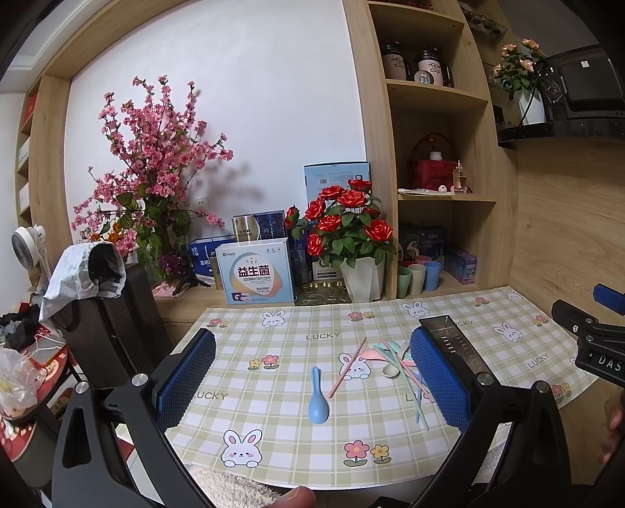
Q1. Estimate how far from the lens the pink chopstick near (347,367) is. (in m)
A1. I'd estimate 0.512 m.

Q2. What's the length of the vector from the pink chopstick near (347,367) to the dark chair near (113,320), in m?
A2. My estimate is 0.718 m.

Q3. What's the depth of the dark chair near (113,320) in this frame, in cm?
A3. 55.8 cm from the camera.

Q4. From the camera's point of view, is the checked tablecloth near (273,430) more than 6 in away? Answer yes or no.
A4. yes

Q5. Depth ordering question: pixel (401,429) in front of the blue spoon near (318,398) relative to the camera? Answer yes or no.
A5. yes

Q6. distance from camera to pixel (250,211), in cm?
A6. 110.4 cm, roughly.

